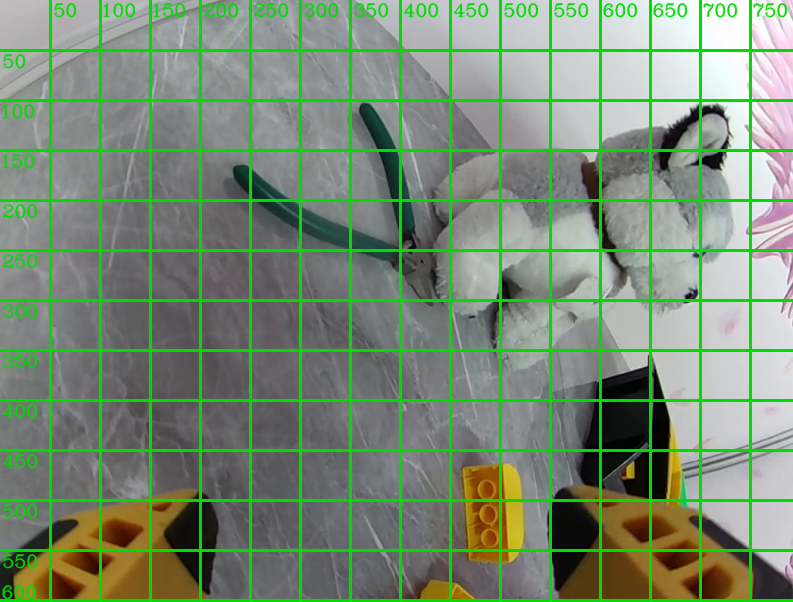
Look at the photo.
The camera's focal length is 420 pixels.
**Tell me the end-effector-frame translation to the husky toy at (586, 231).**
12.2 cm to the right, 2.2 cm up, 16.7 cm forward

